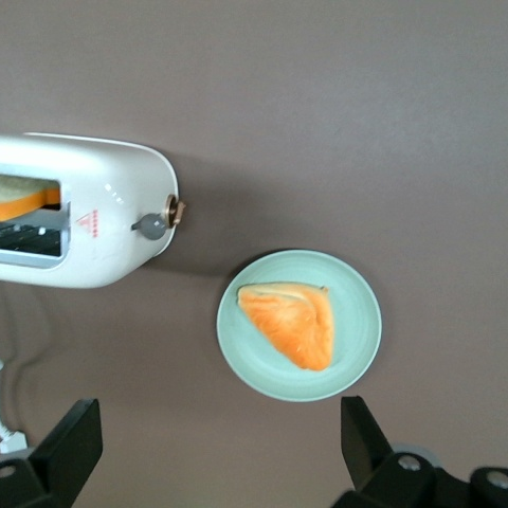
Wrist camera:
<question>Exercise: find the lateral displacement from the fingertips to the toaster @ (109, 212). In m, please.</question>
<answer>0.109 metres left</answer>
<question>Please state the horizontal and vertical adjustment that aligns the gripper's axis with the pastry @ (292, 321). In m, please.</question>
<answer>0.057 metres right, 0.062 metres down</answer>
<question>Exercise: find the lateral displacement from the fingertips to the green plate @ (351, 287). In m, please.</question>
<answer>0.130 metres right</answer>
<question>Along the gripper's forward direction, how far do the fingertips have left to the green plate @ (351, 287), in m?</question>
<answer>0.336 metres</answer>
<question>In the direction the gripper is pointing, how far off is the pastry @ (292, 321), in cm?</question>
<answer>30.7 centimetres</answer>
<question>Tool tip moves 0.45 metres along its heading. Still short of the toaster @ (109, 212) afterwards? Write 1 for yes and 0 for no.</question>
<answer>0</answer>
